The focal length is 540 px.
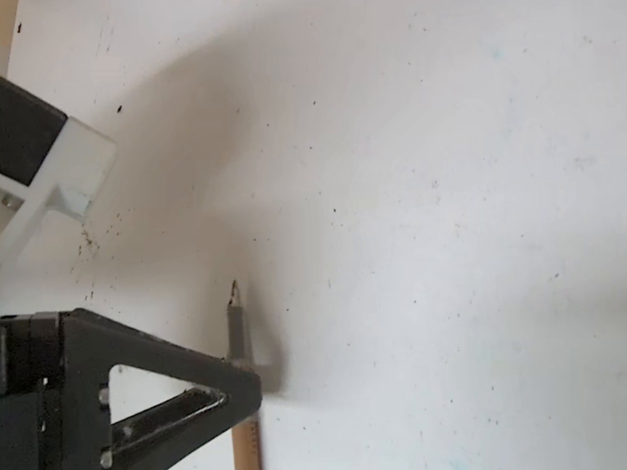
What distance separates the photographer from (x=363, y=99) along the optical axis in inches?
9.62

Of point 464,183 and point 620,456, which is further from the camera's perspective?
point 464,183

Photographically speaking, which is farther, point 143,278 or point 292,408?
point 143,278

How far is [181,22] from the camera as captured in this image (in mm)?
401

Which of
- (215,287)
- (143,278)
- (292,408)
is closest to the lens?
(292,408)

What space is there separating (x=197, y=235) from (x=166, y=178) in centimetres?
6.3

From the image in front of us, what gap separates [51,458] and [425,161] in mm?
165

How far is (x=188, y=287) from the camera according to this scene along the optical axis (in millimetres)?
328

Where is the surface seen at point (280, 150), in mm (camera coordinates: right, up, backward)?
(-14, 39, -284)

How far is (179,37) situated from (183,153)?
0.09 meters

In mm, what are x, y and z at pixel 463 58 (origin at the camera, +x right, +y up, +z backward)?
(59, 62, -206)

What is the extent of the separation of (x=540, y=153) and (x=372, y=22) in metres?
0.11

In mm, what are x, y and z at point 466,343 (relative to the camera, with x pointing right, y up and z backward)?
(54, -35, -178)

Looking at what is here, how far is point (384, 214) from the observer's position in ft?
0.72

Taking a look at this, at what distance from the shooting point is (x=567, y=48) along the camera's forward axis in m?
0.17

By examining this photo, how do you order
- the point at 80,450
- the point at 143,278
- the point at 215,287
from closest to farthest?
the point at 80,450
the point at 215,287
the point at 143,278

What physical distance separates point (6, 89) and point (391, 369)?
0.550ft

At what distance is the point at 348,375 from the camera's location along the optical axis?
21.7cm

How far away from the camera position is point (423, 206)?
0.675ft

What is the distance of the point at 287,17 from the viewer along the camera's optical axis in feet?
0.99

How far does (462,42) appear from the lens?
208 mm

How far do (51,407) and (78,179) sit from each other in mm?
80
